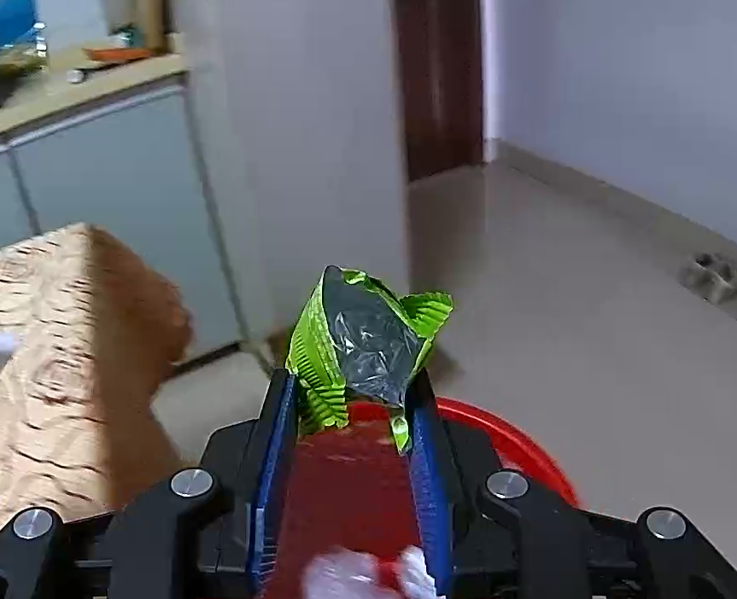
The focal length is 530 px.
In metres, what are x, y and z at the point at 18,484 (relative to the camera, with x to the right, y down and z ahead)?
(-0.215, 0.120, 0.260)

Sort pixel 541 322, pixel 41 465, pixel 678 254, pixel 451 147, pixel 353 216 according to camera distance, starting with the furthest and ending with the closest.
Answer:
pixel 451 147
pixel 678 254
pixel 541 322
pixel 353 216
pixel 41 465

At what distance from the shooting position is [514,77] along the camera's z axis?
200.9 centimetres

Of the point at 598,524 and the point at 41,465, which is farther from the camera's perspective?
the point at 41,465

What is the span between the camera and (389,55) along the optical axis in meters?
0.863

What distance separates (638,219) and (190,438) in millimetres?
1660

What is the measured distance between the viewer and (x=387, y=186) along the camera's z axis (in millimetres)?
1004

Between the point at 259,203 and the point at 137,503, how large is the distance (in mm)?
843

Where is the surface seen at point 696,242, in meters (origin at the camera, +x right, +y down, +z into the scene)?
(1.147, -0.176, 1.575)

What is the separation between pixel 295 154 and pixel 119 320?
1.445ft

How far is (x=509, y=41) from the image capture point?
1.943m

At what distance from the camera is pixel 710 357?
118.6 cm

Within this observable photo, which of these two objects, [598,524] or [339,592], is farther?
[339,592]

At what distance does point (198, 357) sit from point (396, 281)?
598mm

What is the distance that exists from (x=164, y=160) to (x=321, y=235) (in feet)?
1.221

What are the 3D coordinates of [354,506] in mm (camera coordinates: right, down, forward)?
(-9, 144, 345)

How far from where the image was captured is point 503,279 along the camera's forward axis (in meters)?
1.565

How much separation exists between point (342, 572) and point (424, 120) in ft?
6.511

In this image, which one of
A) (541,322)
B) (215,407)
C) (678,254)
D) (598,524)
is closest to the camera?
(598,524)

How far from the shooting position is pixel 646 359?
4.003 feet

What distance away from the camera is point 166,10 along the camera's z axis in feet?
2.877

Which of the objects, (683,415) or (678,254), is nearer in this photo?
(683,415)

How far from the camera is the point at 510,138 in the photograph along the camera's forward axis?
7.240 feet
